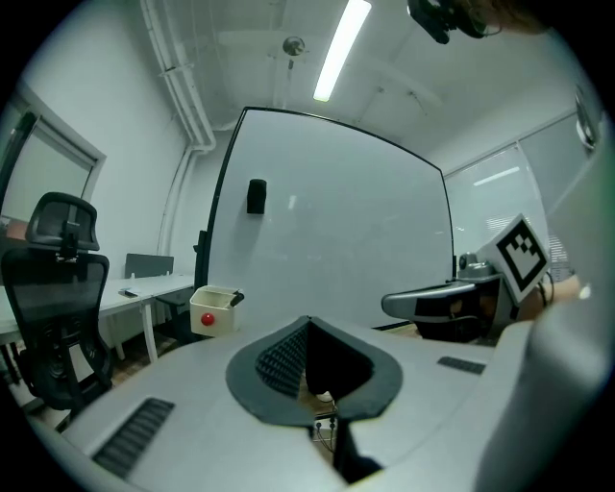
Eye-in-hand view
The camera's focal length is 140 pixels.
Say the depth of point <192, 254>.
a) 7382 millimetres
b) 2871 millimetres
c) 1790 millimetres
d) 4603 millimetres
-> c)
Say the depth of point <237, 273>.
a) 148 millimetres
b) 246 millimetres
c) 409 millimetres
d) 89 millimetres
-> c)
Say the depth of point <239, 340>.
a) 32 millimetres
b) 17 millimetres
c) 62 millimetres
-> c)
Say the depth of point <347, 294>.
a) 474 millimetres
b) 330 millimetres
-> a)
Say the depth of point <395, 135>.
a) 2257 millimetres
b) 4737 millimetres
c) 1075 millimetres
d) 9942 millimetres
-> a)
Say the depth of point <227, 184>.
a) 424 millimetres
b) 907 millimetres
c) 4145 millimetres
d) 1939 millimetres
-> a)
